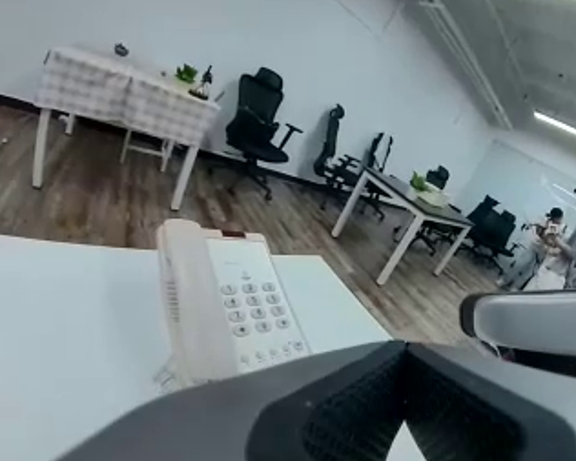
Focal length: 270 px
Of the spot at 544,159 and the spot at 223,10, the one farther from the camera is the spot at 544,159.
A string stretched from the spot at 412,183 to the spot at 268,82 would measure 1.79 m.
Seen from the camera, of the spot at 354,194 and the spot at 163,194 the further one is the spot at 354,194.
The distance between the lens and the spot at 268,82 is 2.67 m.
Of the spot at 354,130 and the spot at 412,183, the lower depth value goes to the spot at 412,183.
